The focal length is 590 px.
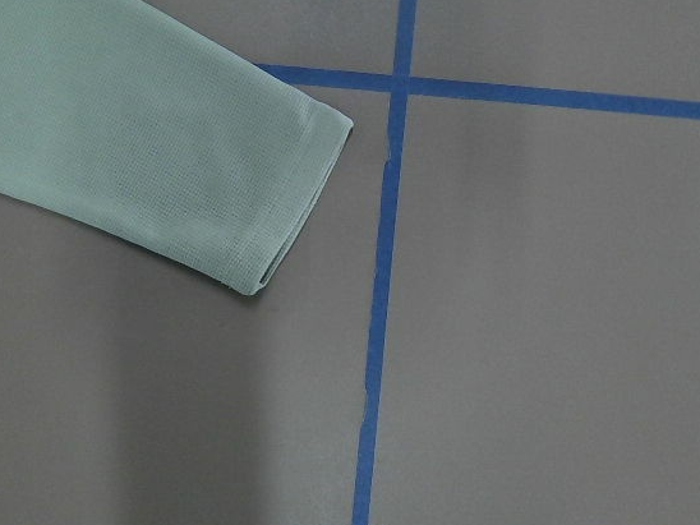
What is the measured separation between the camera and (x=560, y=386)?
0.36 meters

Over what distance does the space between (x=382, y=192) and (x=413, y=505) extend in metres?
0.19

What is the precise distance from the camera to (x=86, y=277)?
350mm

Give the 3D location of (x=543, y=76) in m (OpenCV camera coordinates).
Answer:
(0.114, -0.110, 0.353)

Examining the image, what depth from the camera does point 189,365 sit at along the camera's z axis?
0.35 m

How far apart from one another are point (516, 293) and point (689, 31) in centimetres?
18.6

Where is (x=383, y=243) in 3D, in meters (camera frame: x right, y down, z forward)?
(0.020, -0.011, 0.353)

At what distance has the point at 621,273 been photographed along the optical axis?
0.36m

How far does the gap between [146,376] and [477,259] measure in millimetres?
210

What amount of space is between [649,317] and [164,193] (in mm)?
300

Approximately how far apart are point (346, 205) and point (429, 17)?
0.395 feet

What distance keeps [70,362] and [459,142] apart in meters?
0.27

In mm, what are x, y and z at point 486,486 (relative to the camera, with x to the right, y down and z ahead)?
(83, 136, 358)

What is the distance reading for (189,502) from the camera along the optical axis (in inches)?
13.92

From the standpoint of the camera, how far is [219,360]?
0.35 metres

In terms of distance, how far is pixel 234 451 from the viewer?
0.35 meters

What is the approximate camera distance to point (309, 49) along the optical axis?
0.35m

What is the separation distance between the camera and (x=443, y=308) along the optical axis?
355 mm
